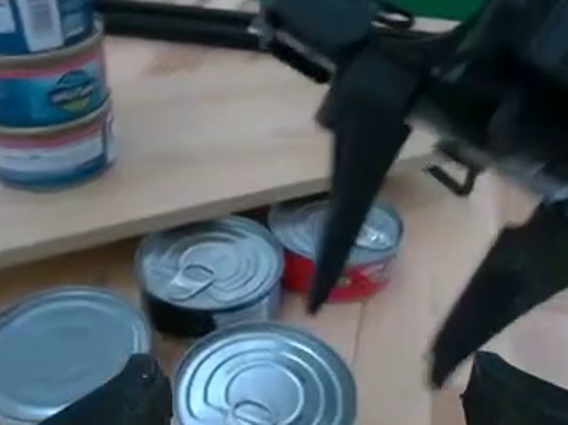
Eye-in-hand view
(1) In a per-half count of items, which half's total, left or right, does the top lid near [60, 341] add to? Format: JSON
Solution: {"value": "left"}
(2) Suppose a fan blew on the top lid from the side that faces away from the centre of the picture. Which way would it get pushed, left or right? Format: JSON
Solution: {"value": "right"}
